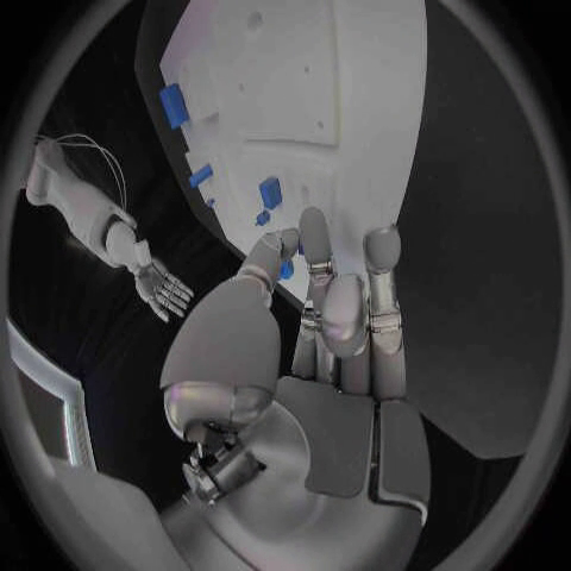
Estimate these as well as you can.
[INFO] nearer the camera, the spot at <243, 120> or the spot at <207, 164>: the spot at <243, 120>
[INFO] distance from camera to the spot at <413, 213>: 8.6 cm
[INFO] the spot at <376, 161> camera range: 8.2 cm
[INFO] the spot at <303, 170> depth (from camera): 11.7 cm
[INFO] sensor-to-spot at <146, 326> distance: 85.8 cm
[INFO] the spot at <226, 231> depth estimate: 38.4 cm
